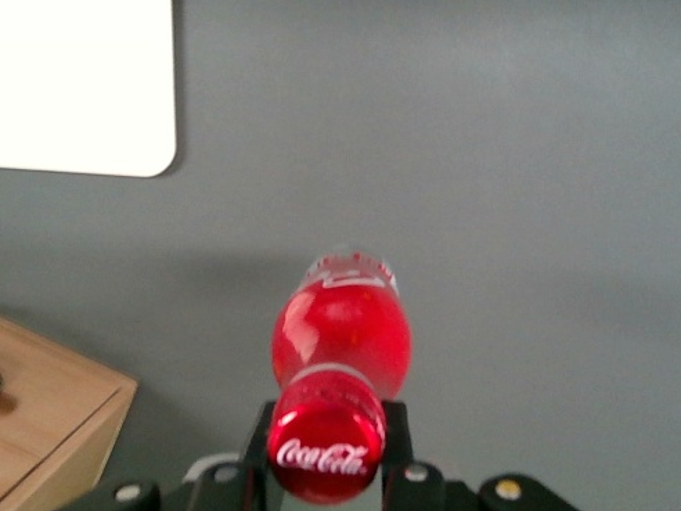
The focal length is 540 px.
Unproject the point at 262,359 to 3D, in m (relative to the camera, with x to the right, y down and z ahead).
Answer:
(-0.093, 0.124, 0.645)

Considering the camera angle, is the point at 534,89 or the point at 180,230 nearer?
the point at 534,89

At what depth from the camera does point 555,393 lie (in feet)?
2.06

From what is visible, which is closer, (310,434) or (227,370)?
(310,434)

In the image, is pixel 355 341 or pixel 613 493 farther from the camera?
pixel 613 493

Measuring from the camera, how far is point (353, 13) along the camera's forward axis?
21.27 inches

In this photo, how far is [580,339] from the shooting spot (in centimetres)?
61.0

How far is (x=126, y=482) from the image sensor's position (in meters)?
0.11

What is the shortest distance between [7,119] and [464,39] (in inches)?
19.74

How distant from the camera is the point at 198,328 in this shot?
0.64 meters

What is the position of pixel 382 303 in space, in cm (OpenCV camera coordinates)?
(1.5, 1.7, 18.7)

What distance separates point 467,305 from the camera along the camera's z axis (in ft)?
2.00

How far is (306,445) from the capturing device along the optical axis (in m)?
0.12

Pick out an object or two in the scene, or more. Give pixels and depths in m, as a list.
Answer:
- bottle [339,337]: 0.172 m

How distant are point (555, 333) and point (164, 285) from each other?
459 millimetres

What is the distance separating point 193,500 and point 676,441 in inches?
27.96

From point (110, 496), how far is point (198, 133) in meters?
0.52

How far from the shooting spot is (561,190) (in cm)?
56.9
